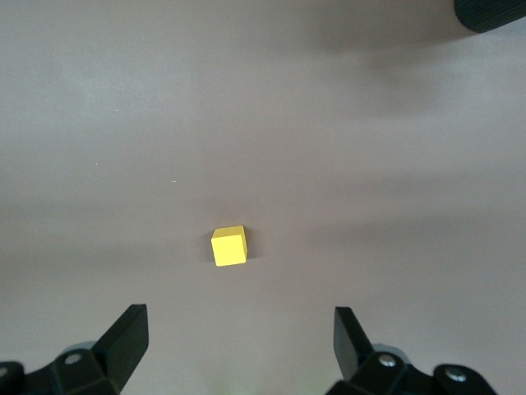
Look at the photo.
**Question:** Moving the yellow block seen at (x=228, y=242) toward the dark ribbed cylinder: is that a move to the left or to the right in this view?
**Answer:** right

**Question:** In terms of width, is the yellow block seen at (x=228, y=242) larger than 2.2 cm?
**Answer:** yes

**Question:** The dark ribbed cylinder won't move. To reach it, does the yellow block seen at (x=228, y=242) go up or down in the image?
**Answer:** up

